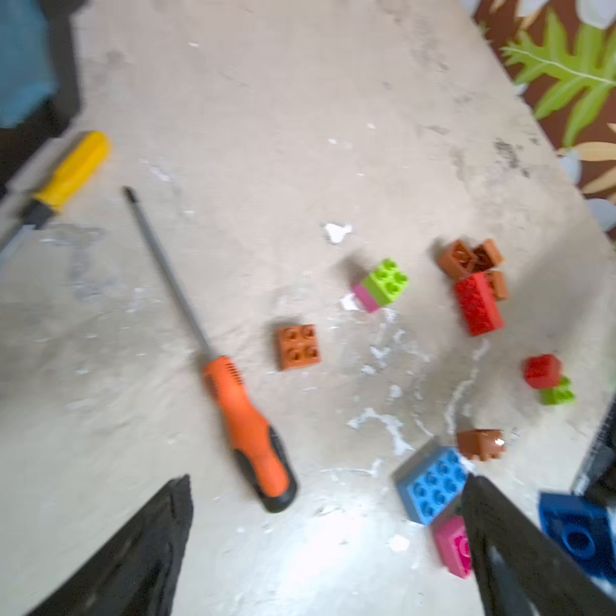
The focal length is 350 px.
the depth at the orange brick seen at (297, 347), in millimeters?
=> around 283 millimetres
So is the orange brick seen at (297, 347) left of the fingers, or right of them?
=> left
